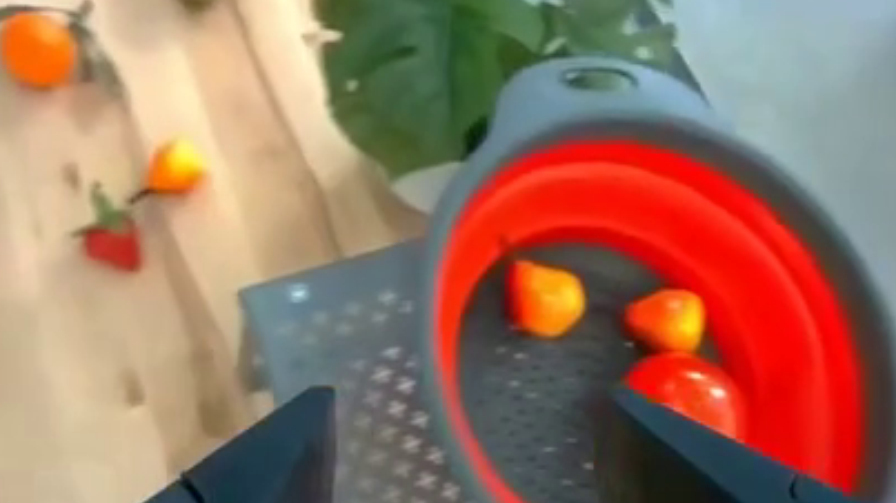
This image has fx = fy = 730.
(1) How do the red fruit at (674,379) and the small orange at (38,41) compare, which is closer to the camera?
Solution: The red fruit.
